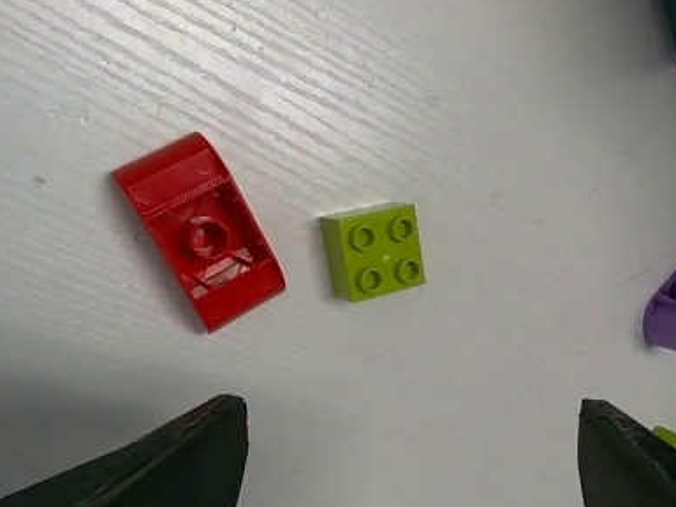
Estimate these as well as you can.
Question: Suppose a tracker confused the two and placed the red lego at <183, 192> at the yellow-green lego at <374, 254>'s location. In the image, is its error toward the right or left?
Answer: right

Question: Suppose something hits the yellow-green lego at <374, 254> on the side next to the red lego at <183, 192>. Does the yellow-green lego at <374, 254> move left or right in the image?
Answer: right

